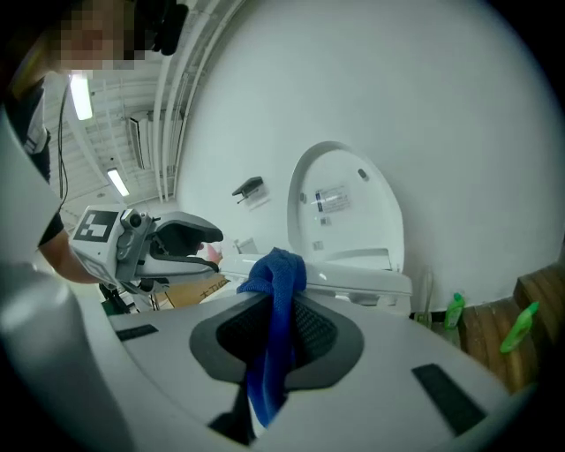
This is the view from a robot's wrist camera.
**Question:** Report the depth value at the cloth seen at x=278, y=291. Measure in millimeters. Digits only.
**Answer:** 91

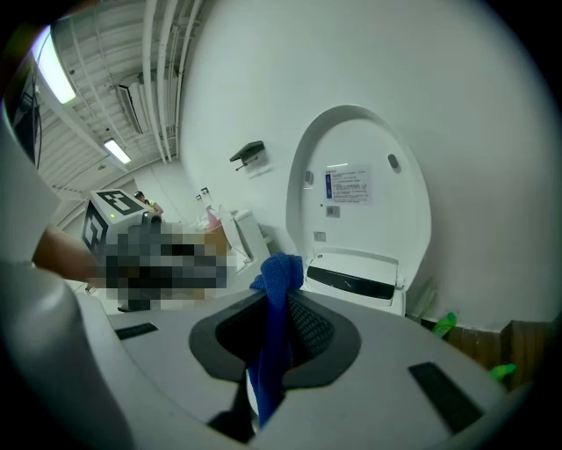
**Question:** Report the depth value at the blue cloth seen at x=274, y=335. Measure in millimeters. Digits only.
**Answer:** 87

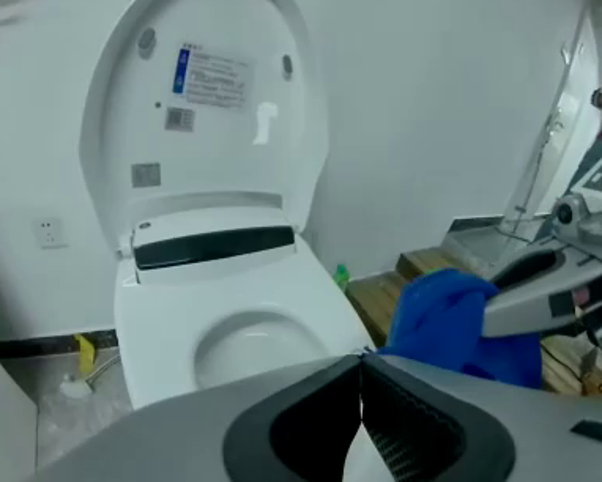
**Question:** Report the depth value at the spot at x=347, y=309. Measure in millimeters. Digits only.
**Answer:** 445

